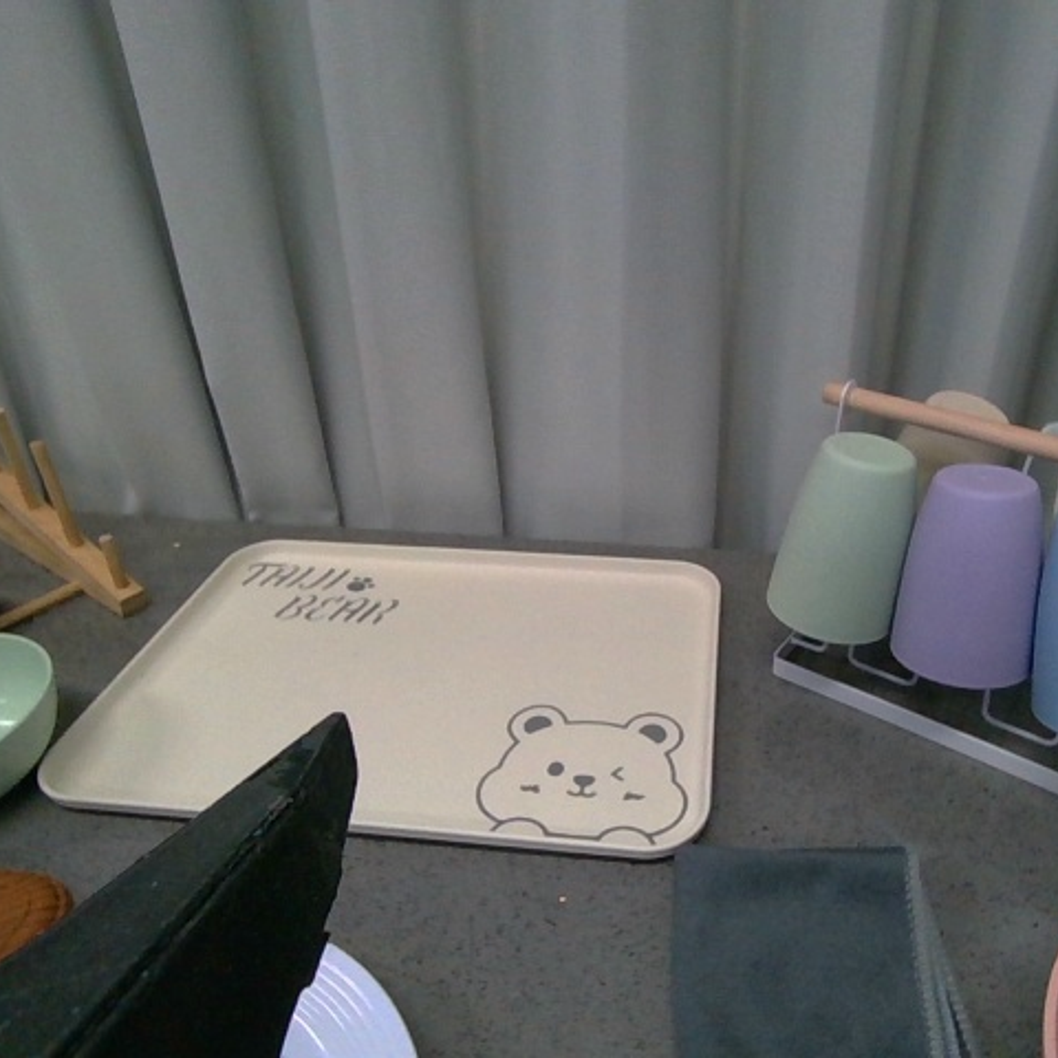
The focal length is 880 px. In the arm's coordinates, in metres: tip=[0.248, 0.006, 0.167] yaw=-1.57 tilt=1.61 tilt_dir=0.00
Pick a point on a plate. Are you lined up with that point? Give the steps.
Plate: pixel (347, 1021)
Going straight down, the gripper lands: below the image
Offset right in the image ≈ -0.126 m
Offset up in the image ≈ 0.135 m
Image right, in the arm's axes = (cos(yaw), sin(yaw)) = (cos(-1.57), sin(-1.57)) = (0.001, -1.000)
Image up, in the arm's axes = (-sin(yaw), cos(yaw)) = (1.000, 0.001)
Move = offset right × image right + offset up × image up = -0.126 × (0.001, -1.000) + 0.135 × (1.000, 0.001) = (0.135, 0.126) m
Goal = tip + move = (0.248, 0.006) + (0.135, 0.126) = (0.383, 0.132) m
Distance to move = √(0.135² + 0.126²) = 0.185 m
Lined up (within 0.02 m)? 0.185 ≥ 0.02, so no
